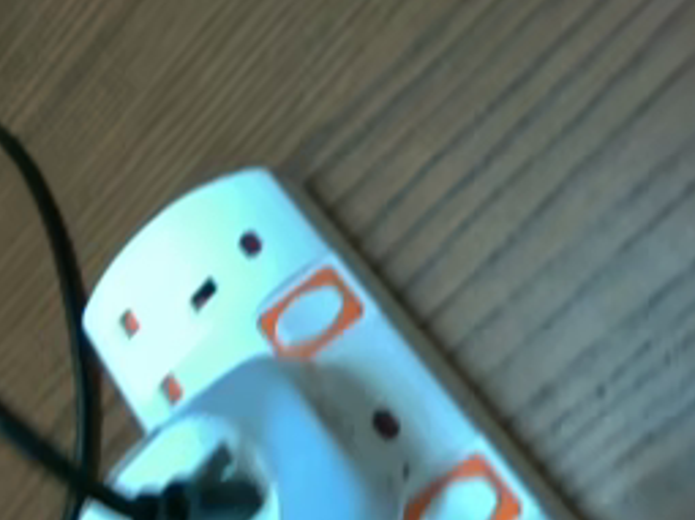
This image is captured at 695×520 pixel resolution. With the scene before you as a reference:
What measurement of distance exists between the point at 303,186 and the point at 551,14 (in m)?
0.074

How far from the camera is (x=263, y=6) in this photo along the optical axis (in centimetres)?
25.0

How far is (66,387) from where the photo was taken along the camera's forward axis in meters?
0.265

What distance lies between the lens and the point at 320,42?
23.9 cm

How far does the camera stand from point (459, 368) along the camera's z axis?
0.207m

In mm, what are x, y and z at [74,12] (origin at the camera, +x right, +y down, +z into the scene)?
(-90, -81, 288)

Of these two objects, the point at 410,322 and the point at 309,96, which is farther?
the point at 309,96

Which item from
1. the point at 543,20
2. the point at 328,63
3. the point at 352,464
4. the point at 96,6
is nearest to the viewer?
the point at 352,464

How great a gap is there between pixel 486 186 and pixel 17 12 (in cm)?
18.5

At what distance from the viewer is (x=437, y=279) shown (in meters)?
0.213

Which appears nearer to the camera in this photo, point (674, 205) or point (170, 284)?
point (674, 205)

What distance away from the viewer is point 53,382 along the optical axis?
0.883 feet

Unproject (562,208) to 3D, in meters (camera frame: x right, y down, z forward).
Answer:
(0.048, -0.011, 0.202)

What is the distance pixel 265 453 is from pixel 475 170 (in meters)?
0.089

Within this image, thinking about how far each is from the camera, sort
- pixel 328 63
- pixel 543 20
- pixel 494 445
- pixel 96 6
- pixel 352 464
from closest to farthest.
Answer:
pixel 352 464
pixel 494 445
pixel 543 20
pixel 328 63
pixel 96 6

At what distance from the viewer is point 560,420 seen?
0.195m

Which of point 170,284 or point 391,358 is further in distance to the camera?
point 170,284

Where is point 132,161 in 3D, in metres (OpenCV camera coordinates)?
(-0.066, -0.030, 0.266)

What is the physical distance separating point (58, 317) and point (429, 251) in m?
0.125

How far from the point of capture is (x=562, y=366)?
196mm

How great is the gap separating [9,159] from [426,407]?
7.13 inches

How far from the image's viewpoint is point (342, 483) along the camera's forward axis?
15.9 centimetres

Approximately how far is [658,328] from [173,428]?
4.01 inches
